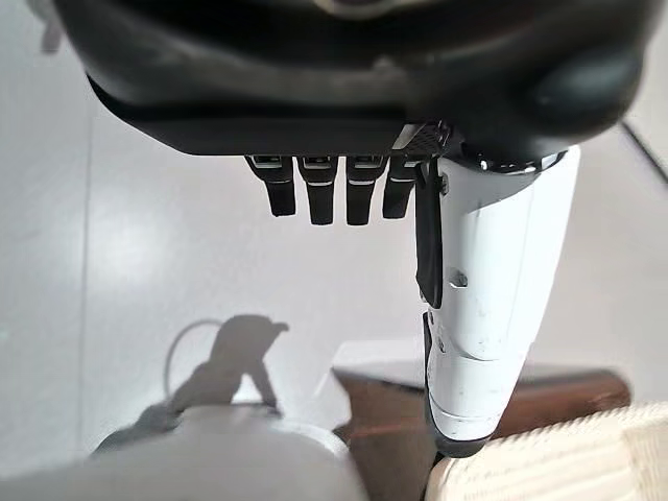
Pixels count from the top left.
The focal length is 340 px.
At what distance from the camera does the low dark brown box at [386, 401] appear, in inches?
Looks like 23 inches.
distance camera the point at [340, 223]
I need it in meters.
Looks like 0.68 meters.
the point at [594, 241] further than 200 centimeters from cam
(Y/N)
N
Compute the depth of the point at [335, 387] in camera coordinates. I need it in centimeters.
About 58 centimeters from the camera.
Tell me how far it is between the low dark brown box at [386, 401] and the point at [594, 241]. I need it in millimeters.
They're about 591 millimeters apart.
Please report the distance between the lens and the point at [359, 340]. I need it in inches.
Depth: 24 inches.
